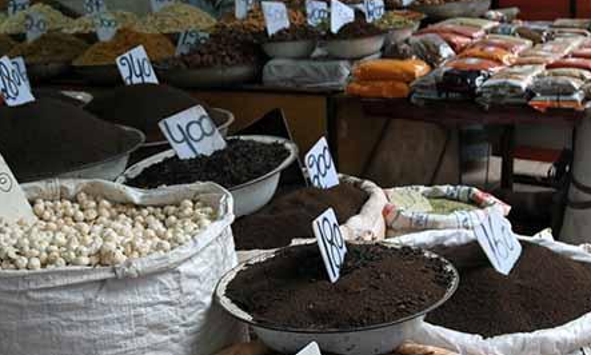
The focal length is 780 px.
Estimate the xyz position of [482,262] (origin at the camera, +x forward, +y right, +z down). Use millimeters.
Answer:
(1490, 362, 164)

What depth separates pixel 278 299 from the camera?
4.15ft

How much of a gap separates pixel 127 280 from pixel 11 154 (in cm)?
76

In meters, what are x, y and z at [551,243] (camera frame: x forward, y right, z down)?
(1.65, 0.55, 0.14)

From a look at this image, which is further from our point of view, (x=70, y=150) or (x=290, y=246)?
(x=70, y=150)

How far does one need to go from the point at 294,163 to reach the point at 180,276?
93 cm

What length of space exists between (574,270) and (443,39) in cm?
181

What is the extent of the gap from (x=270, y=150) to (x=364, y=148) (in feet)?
3.37

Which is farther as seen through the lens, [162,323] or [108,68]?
[108,68]

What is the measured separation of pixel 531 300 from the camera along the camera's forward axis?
1.37 metres

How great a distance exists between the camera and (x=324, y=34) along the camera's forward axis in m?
2.96

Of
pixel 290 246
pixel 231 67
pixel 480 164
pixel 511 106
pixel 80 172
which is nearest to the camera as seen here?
pixel 290 246

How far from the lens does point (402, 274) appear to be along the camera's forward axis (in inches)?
51.6

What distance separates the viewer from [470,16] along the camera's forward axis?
383 centimetres

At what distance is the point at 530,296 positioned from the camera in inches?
54.1

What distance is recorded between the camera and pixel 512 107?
2480mm

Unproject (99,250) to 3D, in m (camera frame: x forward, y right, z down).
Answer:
(1.24, -0.31, 0.12)

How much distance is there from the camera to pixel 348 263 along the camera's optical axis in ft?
4.46

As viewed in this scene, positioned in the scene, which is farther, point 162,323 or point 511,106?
point 511,106

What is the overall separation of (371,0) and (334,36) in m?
0.65

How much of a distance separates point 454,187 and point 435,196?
0.06m

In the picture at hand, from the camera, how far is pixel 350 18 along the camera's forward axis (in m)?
3.07

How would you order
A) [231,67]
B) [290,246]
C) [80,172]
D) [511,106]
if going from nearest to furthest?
[290,246], [80,172], [511,106], [231,67]
